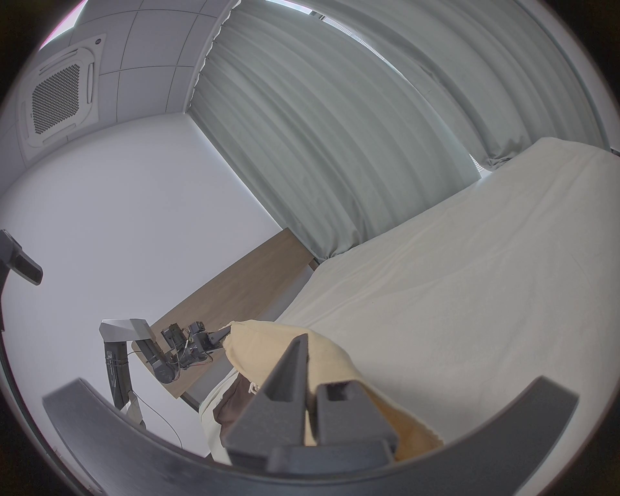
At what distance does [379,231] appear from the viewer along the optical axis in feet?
3.866

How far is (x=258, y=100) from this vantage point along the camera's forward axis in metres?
1.031

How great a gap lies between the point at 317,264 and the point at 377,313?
111.7 centimetres

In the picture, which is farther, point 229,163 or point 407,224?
point 229,163

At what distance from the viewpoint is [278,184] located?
1.395m

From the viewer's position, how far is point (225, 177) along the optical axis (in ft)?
4.863

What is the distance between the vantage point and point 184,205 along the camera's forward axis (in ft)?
3.725

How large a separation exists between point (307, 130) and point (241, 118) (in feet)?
2.263

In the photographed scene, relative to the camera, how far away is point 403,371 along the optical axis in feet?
0.897

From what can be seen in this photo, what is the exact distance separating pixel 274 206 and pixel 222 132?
0.970m

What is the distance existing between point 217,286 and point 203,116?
1.842 m

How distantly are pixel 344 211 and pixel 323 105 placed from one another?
0.756 meters

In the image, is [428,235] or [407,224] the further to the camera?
[407,224]

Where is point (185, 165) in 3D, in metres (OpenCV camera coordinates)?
(-1.171, -0.784, 1.256)

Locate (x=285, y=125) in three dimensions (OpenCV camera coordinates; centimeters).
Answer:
(-18.4, -91.9, 107.6)

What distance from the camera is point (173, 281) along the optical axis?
894 millimetres

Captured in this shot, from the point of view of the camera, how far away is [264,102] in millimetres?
1035

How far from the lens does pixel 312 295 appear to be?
40.81 inches

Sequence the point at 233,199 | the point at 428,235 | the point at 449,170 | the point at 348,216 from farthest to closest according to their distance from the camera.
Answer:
the point at 233,199 → the point at 348,216 → the point at 449,170 → the point at 428,235

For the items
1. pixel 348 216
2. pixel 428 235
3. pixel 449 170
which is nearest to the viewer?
pixel 428 235

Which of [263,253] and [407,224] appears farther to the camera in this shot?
[263,253]

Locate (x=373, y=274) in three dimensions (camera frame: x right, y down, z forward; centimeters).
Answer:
(29.4, 12.0, 74.5)

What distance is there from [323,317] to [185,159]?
1814 mm
